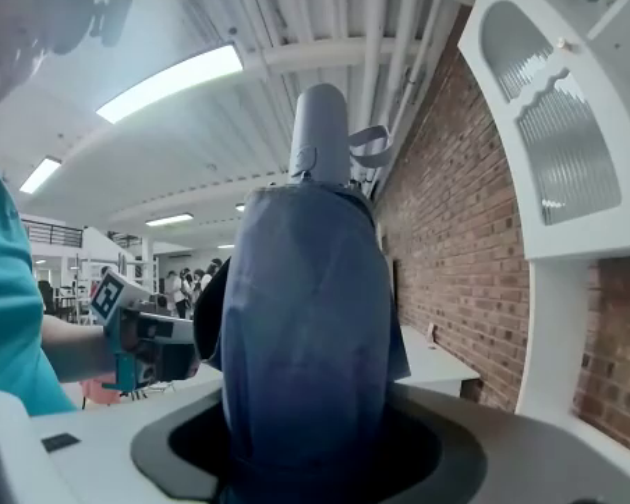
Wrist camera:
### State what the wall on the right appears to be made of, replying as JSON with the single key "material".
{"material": "brick"}

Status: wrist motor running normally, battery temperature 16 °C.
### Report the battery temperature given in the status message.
16 °C

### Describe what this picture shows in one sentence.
A dark blue fabric-covered object with a grey cylindrical top and a strap stands upright in the foreground of a large indoor room, with a person in a teal top on the left and a white cabinet on the right.

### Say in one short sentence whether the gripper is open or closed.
It isn't clear from this view whether the gripper is open or closed.

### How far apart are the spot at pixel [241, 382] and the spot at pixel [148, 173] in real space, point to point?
372.1 cm

